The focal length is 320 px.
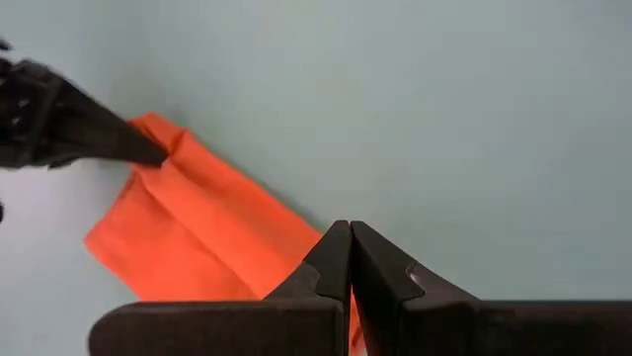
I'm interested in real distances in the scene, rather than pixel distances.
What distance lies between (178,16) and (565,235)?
0.313m

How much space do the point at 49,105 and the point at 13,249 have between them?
226mm

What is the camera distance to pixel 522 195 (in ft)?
0.502

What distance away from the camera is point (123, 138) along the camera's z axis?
8.60 inches

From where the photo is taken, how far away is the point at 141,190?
25.7 cm

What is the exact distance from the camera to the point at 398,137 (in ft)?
0.595

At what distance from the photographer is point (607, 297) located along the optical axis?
5.32 inches

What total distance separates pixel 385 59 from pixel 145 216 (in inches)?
8.41

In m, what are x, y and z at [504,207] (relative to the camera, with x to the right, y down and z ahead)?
(0.091, 0.013, 0.155)

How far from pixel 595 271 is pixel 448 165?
7.7 cm

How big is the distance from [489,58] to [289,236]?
0.494ft

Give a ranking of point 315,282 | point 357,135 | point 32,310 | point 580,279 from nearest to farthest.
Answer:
point 315,282
point 580,279
point 357,135
point 32,310

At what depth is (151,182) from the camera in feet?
0.795

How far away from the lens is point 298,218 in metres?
0.199

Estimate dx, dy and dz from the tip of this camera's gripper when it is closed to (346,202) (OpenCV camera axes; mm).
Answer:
(6, -6, 79)

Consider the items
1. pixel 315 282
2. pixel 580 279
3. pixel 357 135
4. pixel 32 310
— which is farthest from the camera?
pixel 32 310

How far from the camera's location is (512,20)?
0.166 metres

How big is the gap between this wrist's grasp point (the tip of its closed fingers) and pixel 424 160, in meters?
0.085

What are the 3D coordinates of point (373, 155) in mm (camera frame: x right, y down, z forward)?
(32, -14, 186)

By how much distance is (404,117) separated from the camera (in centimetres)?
18.2

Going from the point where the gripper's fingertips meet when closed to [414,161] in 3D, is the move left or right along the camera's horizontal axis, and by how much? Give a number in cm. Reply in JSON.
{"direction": "right", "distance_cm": 4.2}

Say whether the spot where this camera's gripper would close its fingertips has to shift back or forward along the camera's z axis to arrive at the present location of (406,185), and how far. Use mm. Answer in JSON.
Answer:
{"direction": "forward", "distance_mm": 66}

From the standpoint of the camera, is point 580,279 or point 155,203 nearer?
point 580,279

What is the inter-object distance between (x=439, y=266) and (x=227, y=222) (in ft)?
0.445

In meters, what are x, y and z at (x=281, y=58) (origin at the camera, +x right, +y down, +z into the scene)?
(-0.026, -0.084, 0.222)

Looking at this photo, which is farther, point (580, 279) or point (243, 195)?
point (243, 195)

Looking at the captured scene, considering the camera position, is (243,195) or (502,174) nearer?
(502,174)
